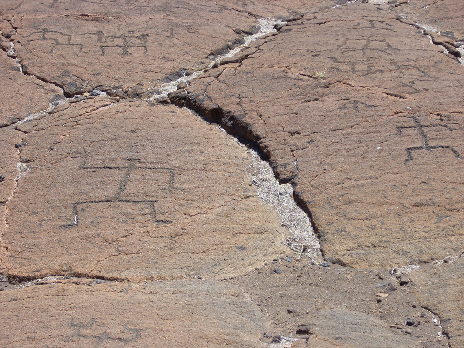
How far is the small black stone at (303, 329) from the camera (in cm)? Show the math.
Edge pixels: (296, 329), (311, 329)
Real size ~ 6.1 cm
Apparent size = 311 - 296 = 15 px
Focal length ~ 420 px
Distance from the camera = focal length * real size / apparent size = 420 * 6.1 / 15 = 170.8 cm
